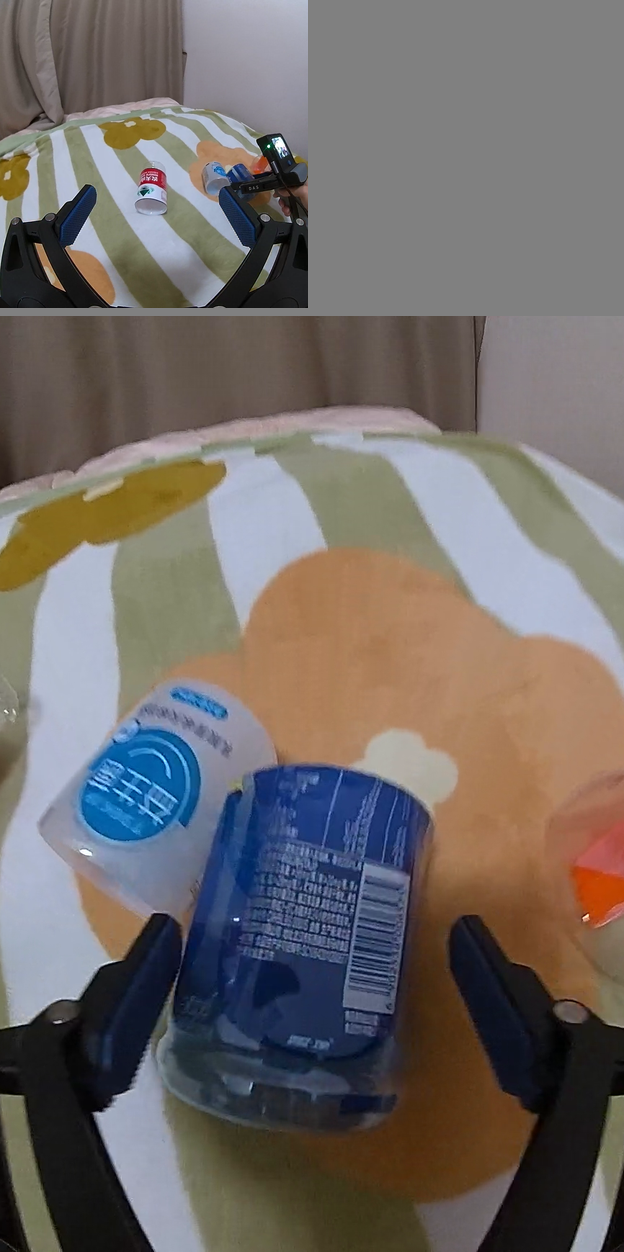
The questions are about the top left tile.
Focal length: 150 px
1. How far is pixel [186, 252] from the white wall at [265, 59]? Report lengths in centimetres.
89.6 centimetres
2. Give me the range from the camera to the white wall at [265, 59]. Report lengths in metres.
0.478 metres
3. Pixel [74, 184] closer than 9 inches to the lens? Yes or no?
No
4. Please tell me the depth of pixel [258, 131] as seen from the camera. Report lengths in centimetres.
69.3 centimetres
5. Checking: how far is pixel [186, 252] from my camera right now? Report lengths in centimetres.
22.5 centimetres
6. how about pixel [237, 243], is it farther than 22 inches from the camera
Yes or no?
No
